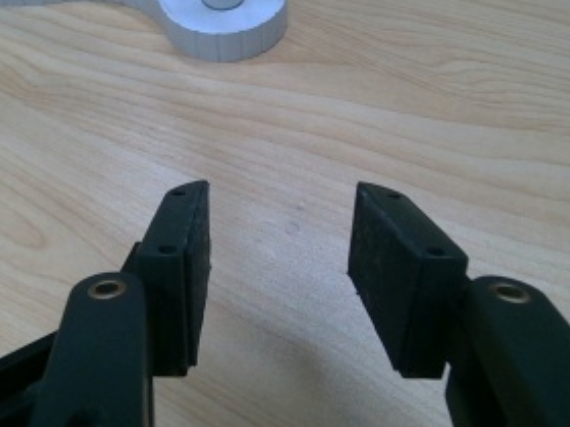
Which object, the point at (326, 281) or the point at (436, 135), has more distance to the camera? That's the point at (436, 135).
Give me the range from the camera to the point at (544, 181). I'd say 0.171 meters.
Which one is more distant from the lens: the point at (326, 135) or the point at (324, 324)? My answer is the point at (326, 135).
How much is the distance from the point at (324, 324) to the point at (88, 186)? Estimated: 0.098 meters.
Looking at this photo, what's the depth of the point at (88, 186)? Maybe 0.159 meters.
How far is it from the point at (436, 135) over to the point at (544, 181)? They're about 0.042 meters apart.
